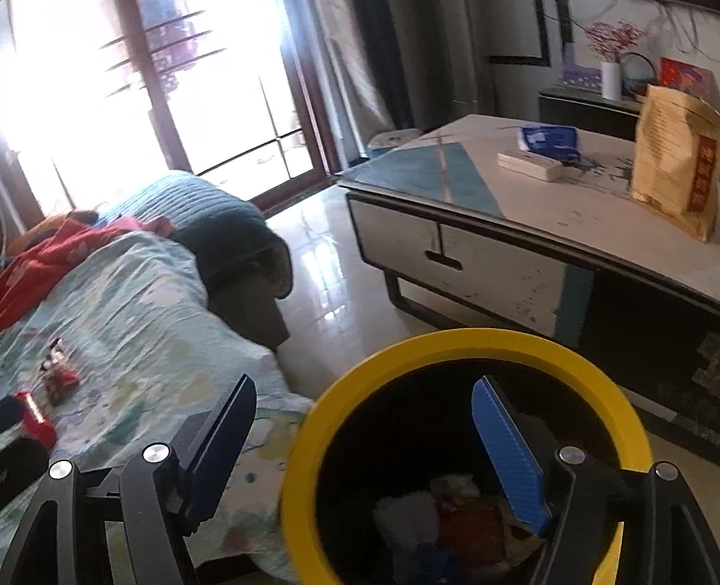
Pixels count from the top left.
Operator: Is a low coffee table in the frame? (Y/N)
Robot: Y
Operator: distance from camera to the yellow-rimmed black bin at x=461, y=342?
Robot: 0.310 m
